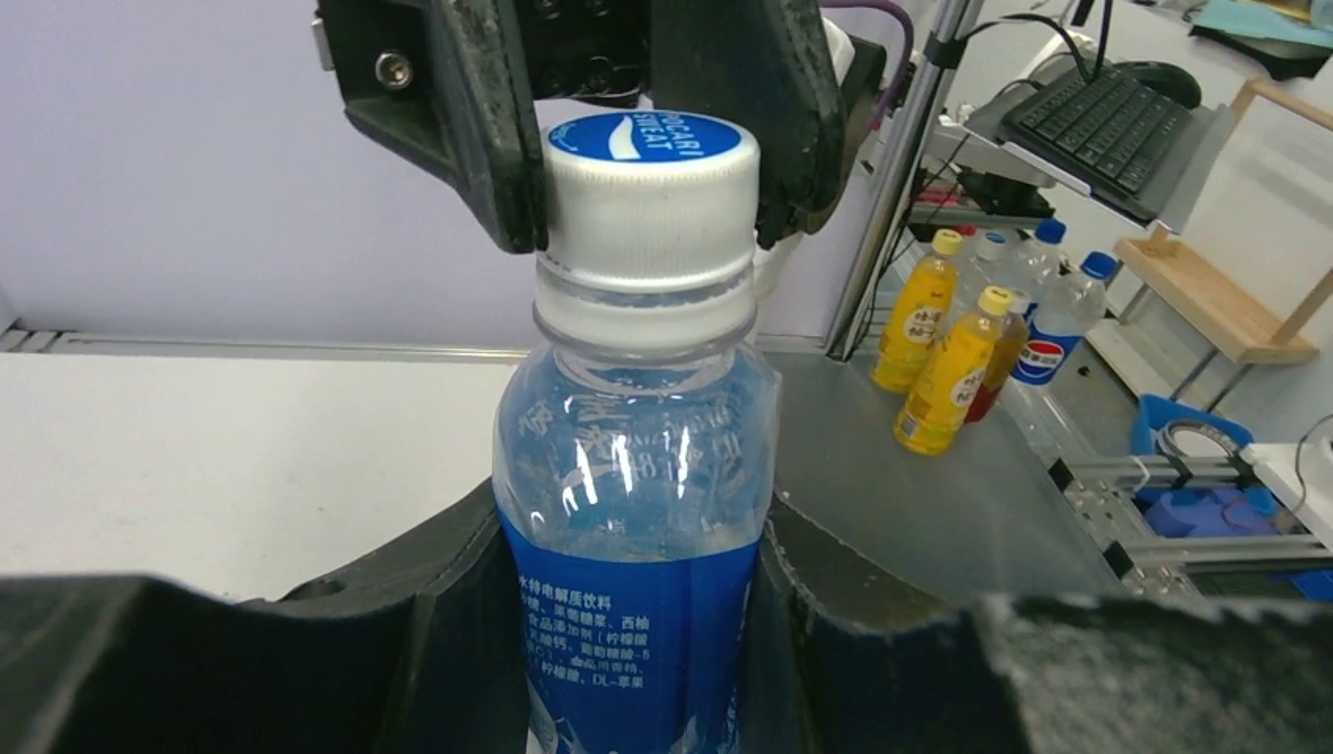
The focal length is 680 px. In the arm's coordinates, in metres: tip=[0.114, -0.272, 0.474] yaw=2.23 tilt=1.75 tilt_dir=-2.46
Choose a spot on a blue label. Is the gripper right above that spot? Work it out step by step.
Blue label: at (645, 134)
Where the gripper would land: below the image
Error right in the image: about -0.006 m
Error up in the image: about -0.017 m (measured parallel to the ground, though from here the point appears above the landing spot)
Image right, in the arm's axes = (cos(yaw), sin(yaw)) = (cos(2.23), sin(2.23)) = (-0.612, 0.790)
Image up, in the arm's axes = (-sin(yaw), cos(yaw)) = (-0.790, -0.612)
Move = error right * image right + error up * image up = -0.006 * (-0.612, 0.790) + (-0.017) * (-0.790, -0.612) = (0.017, 0.006) m
Goal = tip + move = (0.114, -0.272) + (0.017, 0.006) = (0.131, -0.266) m
Length of the move = sqrt(0.017^2 + 0.006^2) = 0.018 m
Lined up (within 0.02 m)? 0.018 < 0.02, so yes
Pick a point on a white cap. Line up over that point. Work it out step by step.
White cap: at (645, 289)
Where the gripper would land: below the image
Error right in the image: about -0.005 m
Error up in the image: about -0.033 m (measured parallel to the ground, though from here the point appears above the landing spot)
Image right, in the arm's axes = (cos(yaw), sin(yaw)) = (cos(2.23), sin(2.23)) = (-0.612, 0.790)
Image up, in the arm's axes = (-sin(yaw), cos(yaw)) = (-0.790, -0.612)
Move = error right * image right + error up * image up = -0.005 * (-0.612, 0.790) + (-0.033) * (-0.790, -0.612) = (0.029, 0.016) m
Goal = tip + move = (0.114, -0.272) + (0.029, 0.016) = (0.143, -0.256) m
Length of the move = sqrt(0.029^2 + 0.016^2) = 0.033 m
Already lined up (within 0.02 m)? 0.033 >= 0.02, so no
